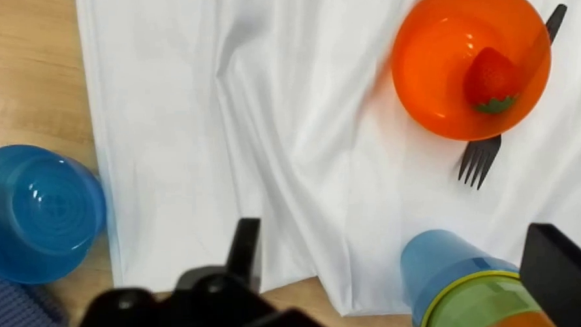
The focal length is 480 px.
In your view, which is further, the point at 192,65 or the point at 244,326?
the point at 192,65

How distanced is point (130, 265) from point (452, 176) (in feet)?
0.987

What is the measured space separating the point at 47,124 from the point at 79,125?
0.029 m

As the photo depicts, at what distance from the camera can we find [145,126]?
43.7cm

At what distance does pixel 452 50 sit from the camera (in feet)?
1.301

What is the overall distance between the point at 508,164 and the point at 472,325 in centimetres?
22.2

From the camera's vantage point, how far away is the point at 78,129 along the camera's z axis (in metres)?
0.443

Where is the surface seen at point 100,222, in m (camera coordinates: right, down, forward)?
(-0.169, 0.053, 0.431)

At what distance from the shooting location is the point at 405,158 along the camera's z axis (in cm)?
41.7

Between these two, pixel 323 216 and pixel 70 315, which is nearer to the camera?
pixel 323 216

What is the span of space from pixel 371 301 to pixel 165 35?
0.964 feet

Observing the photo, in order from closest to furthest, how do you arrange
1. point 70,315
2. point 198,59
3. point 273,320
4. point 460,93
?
point 273,320 → point 460,93 → point 198,59 → point 70,315

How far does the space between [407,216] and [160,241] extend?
0.226 metres

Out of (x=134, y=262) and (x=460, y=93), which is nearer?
(x=460, y=93)

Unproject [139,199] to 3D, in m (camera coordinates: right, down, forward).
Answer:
(-0.138, 0.033, 0.441)

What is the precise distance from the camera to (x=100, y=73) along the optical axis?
0.433 meters

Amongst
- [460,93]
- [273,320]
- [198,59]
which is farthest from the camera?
[198,59]

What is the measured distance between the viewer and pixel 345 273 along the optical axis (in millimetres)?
409

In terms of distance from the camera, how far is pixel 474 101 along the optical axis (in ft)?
1.259

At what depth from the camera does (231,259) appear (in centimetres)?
12.7

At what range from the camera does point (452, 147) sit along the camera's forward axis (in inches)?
16.23

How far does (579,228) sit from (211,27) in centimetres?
36.3

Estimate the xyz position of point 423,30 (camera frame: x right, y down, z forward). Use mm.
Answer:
(109, -108, 393)
